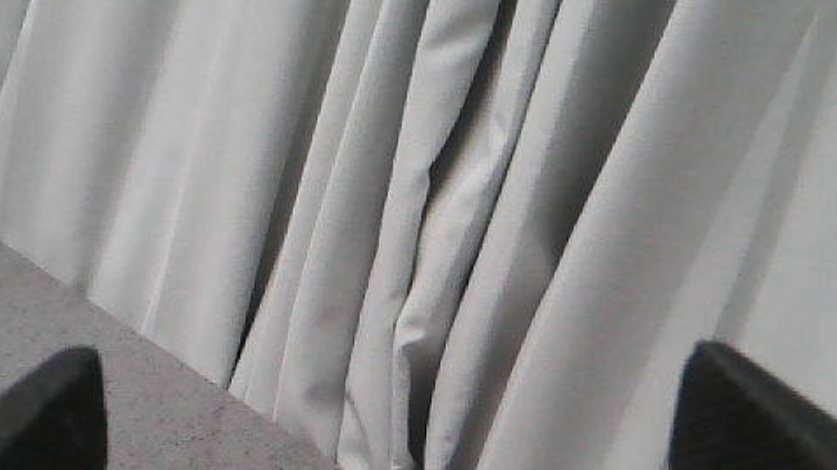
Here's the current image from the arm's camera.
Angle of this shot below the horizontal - 15°
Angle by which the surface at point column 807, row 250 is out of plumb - 0°
